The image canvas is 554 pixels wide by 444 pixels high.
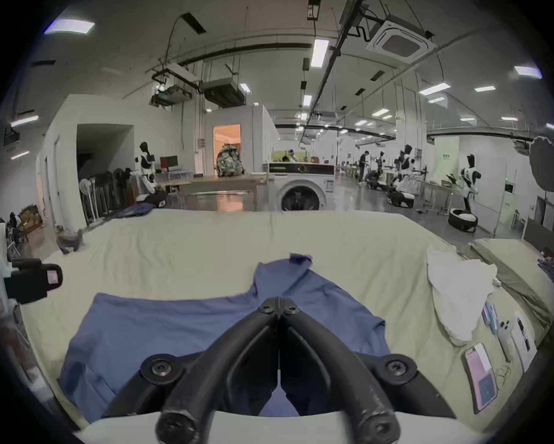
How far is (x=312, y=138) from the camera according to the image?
6.776 metres

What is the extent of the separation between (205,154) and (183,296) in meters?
6.931

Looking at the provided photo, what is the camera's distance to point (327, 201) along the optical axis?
1495mm

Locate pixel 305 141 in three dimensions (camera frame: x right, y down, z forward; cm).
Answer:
(126.9, -354.6, 688.1)

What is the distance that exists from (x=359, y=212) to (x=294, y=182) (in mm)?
669

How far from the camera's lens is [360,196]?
15.582 ft

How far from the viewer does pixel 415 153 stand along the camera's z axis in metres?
4.566

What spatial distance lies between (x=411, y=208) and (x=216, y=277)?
4.606 metres

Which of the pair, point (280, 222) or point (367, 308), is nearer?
point (367, 308)

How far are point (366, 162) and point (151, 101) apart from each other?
27.781 feet

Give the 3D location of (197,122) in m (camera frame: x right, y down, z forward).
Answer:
(-2.970, -3.714, 5.183)

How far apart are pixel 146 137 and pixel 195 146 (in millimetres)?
1871

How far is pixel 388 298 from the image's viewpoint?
0.321m

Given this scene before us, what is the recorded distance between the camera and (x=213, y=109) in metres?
5.593

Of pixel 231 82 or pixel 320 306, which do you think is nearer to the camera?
pixel 320 306

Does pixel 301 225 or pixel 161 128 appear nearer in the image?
pixel 301 225

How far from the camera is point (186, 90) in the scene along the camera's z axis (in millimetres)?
4137

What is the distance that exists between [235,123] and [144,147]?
12.537 ft

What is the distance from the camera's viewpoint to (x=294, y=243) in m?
0.603

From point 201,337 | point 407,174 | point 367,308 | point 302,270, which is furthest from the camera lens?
point 407,174

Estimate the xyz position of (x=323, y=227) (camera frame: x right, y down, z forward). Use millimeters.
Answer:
(204, 25, 730)

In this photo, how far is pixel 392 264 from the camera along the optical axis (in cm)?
44.0

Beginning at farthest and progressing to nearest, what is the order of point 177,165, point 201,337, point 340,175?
point 340,175 > point 177,165 > point 201,337
